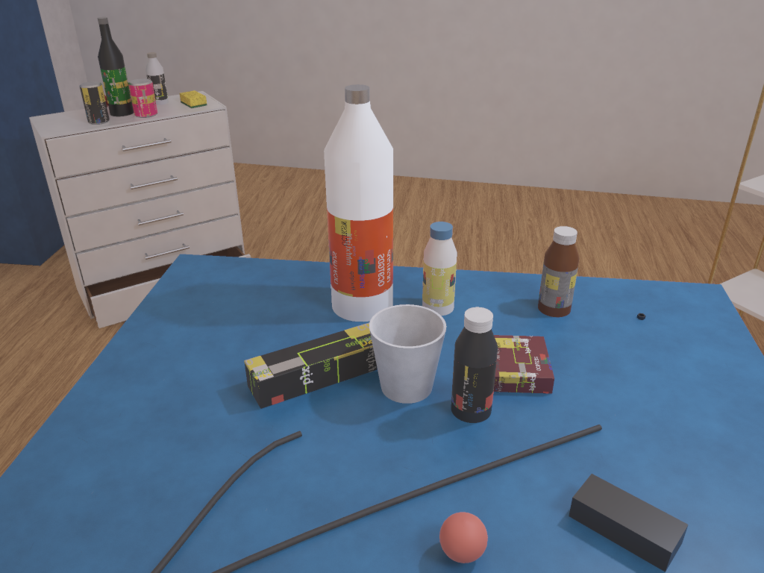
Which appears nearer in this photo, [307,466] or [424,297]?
[307,466]

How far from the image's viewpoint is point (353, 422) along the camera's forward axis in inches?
30.15

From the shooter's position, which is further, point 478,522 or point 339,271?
point 339,271

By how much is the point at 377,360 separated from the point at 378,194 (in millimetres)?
213

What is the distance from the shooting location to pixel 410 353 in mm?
741

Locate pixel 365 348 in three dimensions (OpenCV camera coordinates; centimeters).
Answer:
(-2.0, 7.5, 82.1)

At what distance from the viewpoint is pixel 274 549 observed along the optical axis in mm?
614

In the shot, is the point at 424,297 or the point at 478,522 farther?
the point at 424,297

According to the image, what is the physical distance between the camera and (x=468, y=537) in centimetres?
58.6

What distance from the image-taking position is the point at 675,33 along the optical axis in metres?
2.91

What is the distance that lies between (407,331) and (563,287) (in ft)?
0.80

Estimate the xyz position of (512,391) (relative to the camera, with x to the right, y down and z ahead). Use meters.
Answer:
(0.155, 0.125, 0.807)

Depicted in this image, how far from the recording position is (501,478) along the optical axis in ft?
2.27

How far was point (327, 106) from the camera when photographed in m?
3.44

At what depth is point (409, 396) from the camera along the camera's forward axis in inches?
30.94

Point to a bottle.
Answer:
(359, 210)

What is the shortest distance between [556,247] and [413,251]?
192.1 centimetres

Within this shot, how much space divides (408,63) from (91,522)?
2919 mm

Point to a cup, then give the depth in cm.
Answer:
(406,363), 75.1 cm
